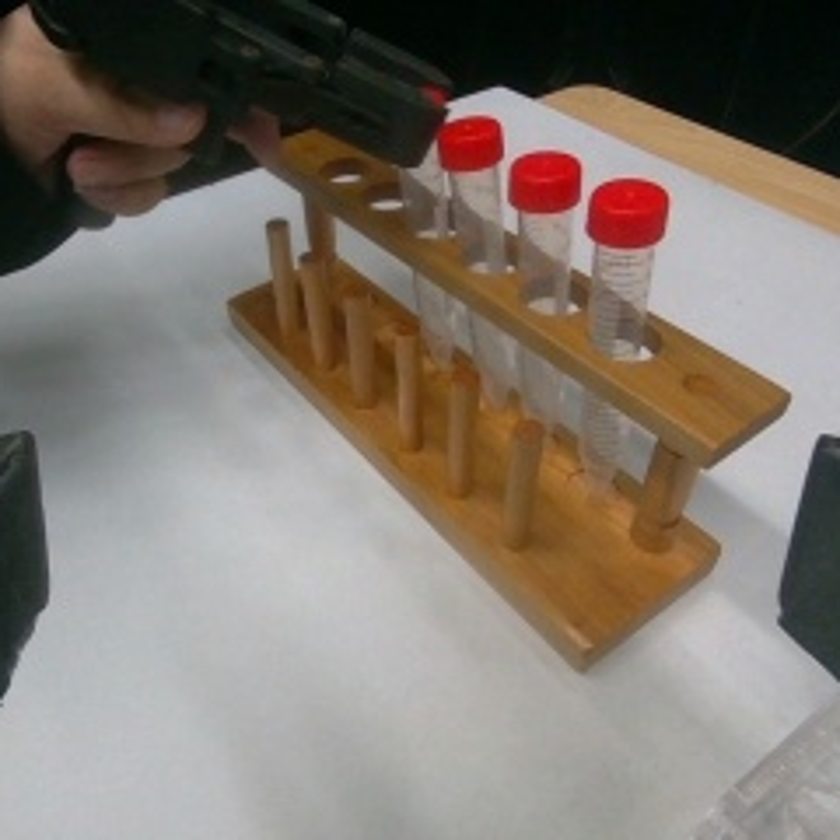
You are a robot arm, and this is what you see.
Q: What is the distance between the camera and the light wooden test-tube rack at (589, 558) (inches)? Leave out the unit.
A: 10.3
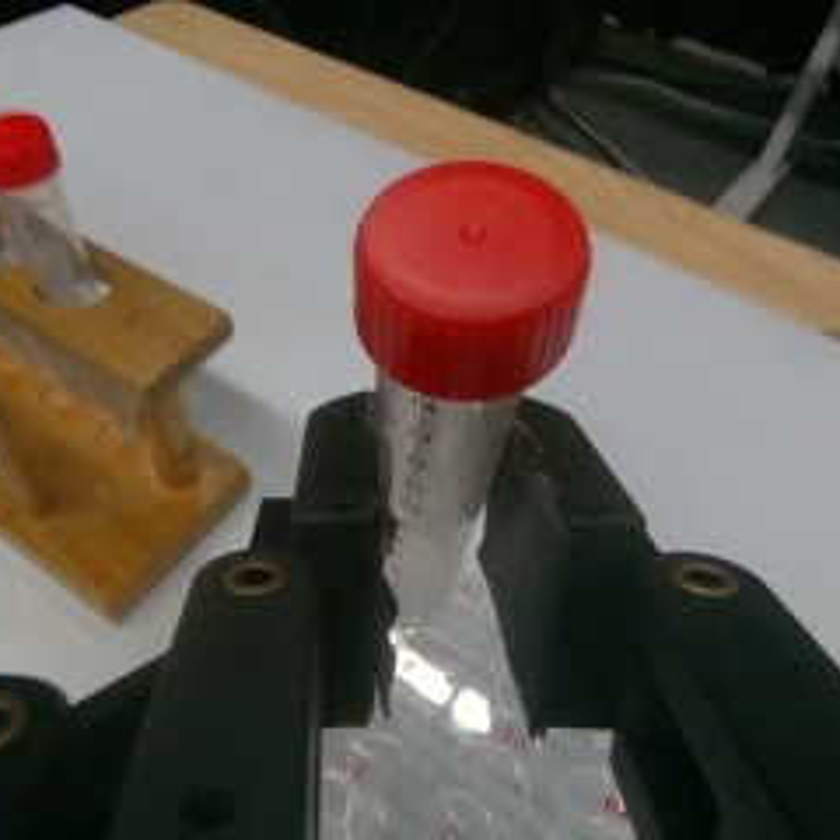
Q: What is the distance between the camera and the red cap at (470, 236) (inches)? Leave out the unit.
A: 2.6
